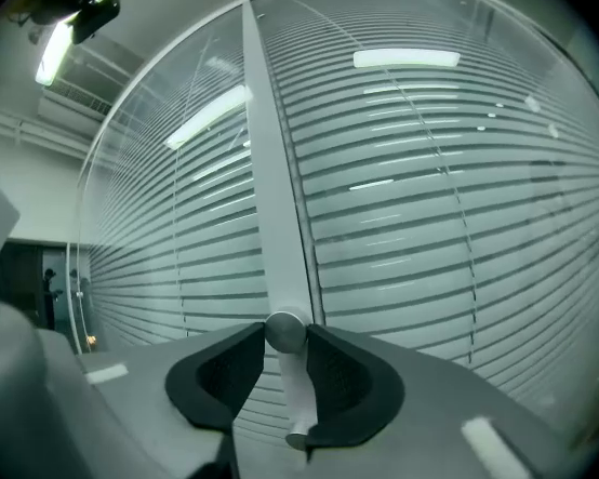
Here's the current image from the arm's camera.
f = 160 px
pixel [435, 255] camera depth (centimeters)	11.7
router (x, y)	Not in the image
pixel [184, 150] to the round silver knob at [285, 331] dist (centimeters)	30.3
